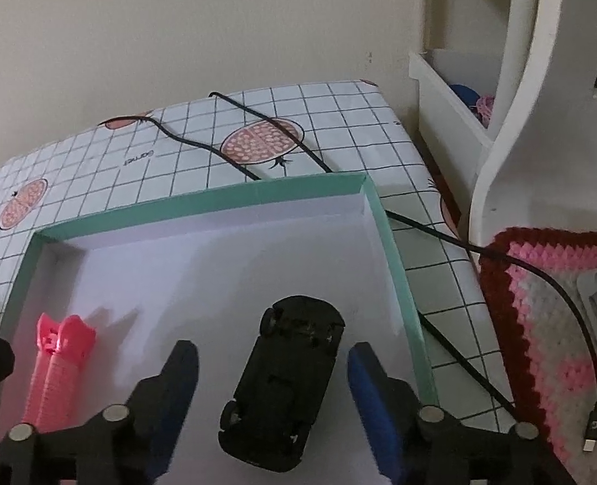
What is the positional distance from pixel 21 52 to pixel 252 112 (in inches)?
13.81

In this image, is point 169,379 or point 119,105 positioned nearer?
point 169,379

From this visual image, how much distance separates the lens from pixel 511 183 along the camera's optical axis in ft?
0.551

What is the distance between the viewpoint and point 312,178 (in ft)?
0.633

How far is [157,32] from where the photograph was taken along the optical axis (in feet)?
1.076

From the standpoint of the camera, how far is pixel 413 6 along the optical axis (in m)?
0.325

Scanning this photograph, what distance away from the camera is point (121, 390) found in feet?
0.489

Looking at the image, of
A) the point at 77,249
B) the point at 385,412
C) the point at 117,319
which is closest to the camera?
the point at 385,412

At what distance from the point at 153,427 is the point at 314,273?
0.127 metres

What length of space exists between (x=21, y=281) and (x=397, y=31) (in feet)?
1.516

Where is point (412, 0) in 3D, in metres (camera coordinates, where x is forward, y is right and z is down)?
(0.319, 0.145, -0.294)

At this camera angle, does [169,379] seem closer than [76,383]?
Yes

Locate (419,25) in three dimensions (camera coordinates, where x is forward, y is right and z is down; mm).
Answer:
(338, 154, -268)

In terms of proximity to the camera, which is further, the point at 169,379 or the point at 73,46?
the point at 73,46

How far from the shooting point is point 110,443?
61 mm

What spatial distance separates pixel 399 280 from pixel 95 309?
176 mm

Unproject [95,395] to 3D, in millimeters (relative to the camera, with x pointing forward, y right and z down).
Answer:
(147, -109, 83)

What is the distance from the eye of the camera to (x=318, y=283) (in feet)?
0.595

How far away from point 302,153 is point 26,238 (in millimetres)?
258

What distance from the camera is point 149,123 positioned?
0.322 m

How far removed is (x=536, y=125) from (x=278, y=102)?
244mm

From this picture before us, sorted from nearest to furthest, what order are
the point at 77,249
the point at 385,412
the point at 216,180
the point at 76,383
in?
the point at 385,412, the point at 76,383, the point at 77,249, the point at 216,180

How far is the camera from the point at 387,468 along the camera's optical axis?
6.5 cm
